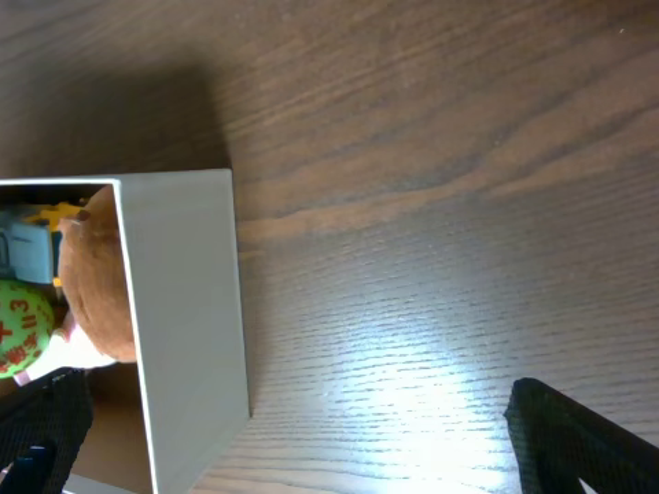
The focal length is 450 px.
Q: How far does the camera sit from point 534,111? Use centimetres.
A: 23.2 cm.
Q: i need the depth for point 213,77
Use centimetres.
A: 28.3 cm.
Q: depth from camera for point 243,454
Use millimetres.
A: 334 mm.
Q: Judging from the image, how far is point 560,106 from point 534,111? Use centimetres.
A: 1.2 cm.
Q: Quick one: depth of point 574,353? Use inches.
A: 9.8 in.
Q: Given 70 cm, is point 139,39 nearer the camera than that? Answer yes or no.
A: Yes.
